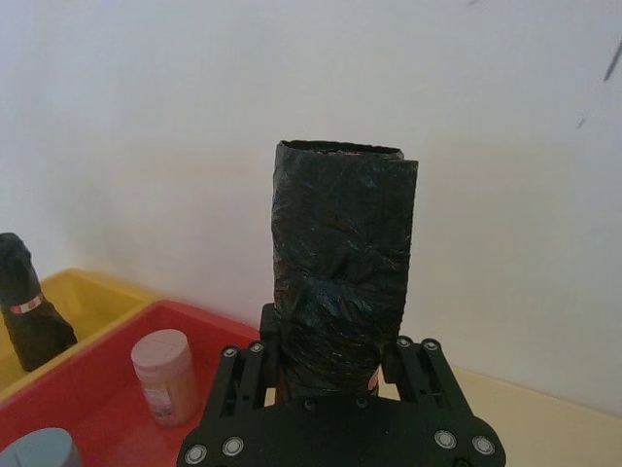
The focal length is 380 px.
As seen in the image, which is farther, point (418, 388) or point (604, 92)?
point (604, 92)

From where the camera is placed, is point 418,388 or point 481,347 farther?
point 481,347

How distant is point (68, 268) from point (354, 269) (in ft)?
1.872

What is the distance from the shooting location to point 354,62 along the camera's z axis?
26.4cm

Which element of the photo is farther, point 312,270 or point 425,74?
point 425,74

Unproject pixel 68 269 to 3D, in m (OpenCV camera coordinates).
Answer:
(-0.339, 0.049, 0.526)

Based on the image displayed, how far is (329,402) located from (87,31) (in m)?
0.413

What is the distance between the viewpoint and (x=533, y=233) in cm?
25.5

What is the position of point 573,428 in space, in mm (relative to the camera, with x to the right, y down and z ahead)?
(198, 148, 287)

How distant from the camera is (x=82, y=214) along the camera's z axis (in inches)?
19.42

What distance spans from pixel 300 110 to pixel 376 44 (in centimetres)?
7.5

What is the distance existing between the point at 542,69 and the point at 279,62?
0.177m

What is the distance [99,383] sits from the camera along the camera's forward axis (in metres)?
0.384

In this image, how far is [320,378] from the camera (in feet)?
0.490

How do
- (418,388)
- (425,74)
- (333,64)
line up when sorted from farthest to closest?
1. (333,64)
2. (425,74)
3. (418,388)

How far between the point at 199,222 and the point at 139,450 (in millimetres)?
221

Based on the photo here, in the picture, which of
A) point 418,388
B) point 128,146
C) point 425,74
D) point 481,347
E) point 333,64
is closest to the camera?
point 418,388

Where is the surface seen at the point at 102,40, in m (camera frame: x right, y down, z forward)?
(-0.200, -0.184, 0.359)

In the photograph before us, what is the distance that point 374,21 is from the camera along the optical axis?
24.8cm

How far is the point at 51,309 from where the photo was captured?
43.8 centimetres

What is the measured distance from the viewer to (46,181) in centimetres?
49.9

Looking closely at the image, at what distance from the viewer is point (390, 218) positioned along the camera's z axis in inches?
5.04

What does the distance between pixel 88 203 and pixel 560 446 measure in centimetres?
54.8
